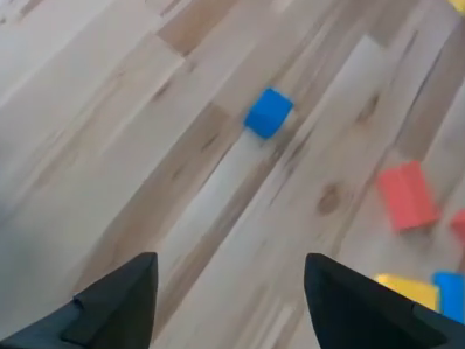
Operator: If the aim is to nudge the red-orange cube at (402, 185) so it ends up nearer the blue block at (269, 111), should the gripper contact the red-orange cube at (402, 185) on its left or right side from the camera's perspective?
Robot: Right.
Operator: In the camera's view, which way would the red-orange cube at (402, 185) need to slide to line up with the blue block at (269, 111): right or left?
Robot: Left.
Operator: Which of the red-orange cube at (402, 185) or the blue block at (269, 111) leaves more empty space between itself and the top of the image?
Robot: The red-orange cube.
